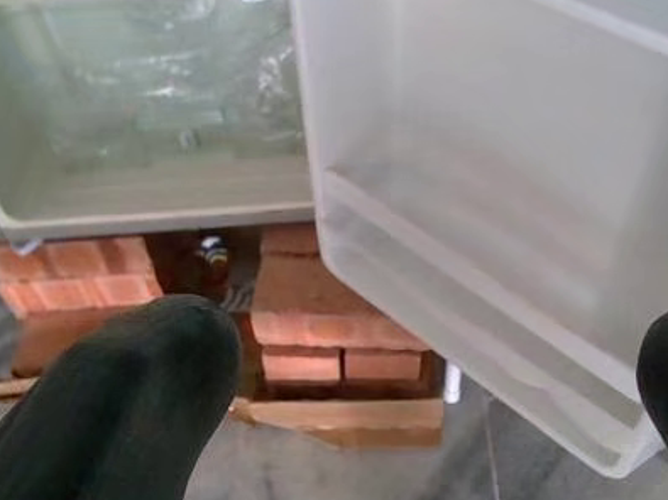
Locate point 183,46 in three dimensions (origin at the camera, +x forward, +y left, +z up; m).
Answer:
(0.762, 0.158, 0.215)

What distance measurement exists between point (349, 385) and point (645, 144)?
51.6 cm

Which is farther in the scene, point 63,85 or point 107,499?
point 63,85

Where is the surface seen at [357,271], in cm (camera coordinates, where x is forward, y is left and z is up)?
(65.1, -2.3, -2.0)

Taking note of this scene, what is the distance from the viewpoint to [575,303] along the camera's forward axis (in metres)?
0.510

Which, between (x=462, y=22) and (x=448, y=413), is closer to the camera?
(x=462, y=22)

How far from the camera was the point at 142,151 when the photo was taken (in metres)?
0.862

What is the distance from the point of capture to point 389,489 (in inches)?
31.73

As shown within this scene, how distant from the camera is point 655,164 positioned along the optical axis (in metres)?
0.401

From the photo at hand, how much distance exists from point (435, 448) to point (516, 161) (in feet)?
1.484

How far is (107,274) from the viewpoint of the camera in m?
0.906

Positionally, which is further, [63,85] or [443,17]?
[63,85]

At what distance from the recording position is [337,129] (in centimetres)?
56.6

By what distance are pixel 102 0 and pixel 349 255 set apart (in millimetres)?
345

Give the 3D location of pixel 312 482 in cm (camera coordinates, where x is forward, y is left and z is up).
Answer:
(82.1, 2.6, -28.1)

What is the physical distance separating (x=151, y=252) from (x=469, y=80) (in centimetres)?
52.6

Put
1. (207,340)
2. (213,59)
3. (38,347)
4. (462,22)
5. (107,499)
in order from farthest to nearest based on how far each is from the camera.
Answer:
(38,347) → (213,59) → (462,22) → (207,340) → (107,499)

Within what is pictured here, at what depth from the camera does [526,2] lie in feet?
1.325

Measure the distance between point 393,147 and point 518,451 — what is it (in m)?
0.439

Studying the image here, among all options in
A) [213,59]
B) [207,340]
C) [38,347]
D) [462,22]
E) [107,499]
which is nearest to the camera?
[107,499]

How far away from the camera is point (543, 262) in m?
0.529

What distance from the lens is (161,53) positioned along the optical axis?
0.769 meters

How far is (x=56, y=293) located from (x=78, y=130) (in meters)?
0.219
